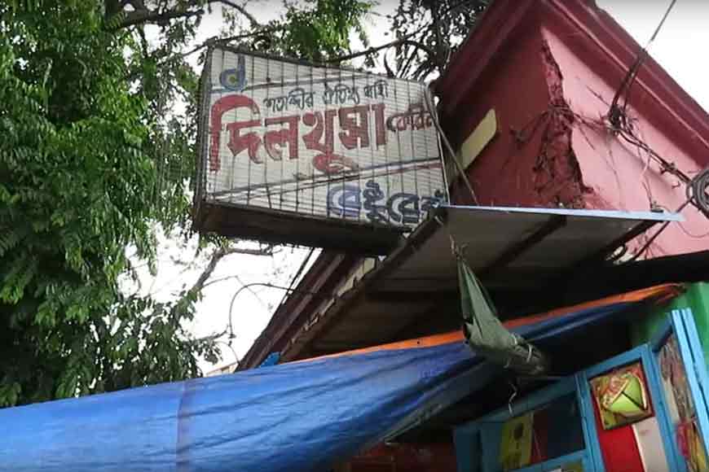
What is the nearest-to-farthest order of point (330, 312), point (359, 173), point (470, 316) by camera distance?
point (470, 316) → point (330, 312) → point (359, 173)

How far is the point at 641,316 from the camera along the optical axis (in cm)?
363

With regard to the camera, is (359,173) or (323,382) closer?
(323,382)

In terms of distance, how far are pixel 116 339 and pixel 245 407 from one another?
12.0 ft

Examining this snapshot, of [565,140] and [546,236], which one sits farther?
[565,140]

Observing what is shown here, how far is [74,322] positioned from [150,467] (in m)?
3.68

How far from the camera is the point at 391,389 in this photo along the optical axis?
11.5 ft

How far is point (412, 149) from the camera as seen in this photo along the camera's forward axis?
217 inches

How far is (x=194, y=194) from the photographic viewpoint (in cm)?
505

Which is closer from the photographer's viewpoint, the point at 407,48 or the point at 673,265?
the point at 673,265

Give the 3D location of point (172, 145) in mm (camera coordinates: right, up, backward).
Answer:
(-2133, 1064, -8367)

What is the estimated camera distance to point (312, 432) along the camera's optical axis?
3.33m

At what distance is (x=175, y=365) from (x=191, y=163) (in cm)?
272

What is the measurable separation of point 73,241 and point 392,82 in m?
2.92

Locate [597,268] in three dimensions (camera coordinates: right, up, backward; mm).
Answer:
(1291, -171, -3793)

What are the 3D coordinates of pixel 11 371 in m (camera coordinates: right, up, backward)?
(-2.96, -1.17, -6.17)

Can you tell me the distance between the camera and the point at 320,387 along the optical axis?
346cm

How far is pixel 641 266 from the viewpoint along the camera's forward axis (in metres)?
3.58

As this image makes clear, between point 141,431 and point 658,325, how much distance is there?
2.46m

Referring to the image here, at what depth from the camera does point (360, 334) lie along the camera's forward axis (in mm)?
4840

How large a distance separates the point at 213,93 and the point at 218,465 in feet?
10.1

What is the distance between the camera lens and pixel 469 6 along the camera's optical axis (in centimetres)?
697

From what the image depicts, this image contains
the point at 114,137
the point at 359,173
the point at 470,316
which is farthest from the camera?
the point at 114,137
